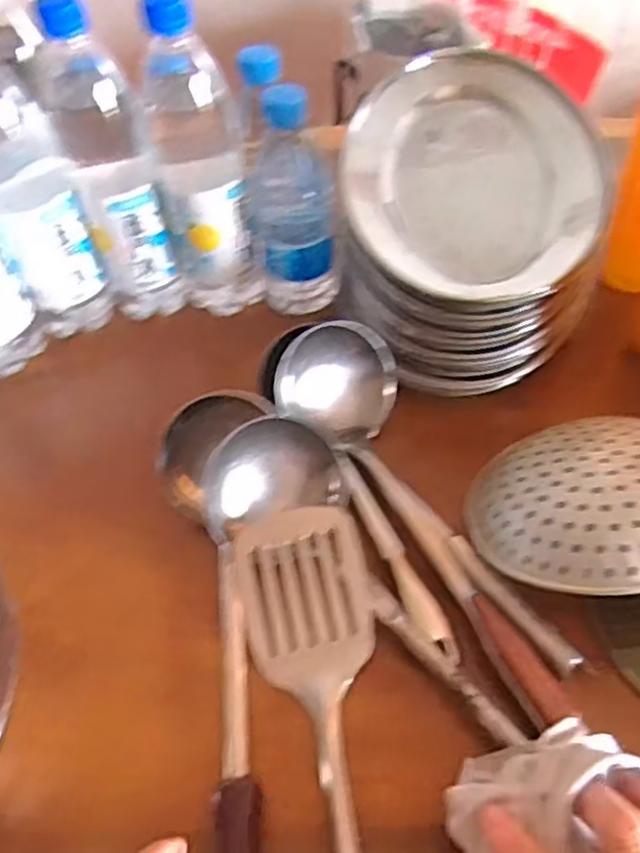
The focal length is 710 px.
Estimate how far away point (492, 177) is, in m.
0.574
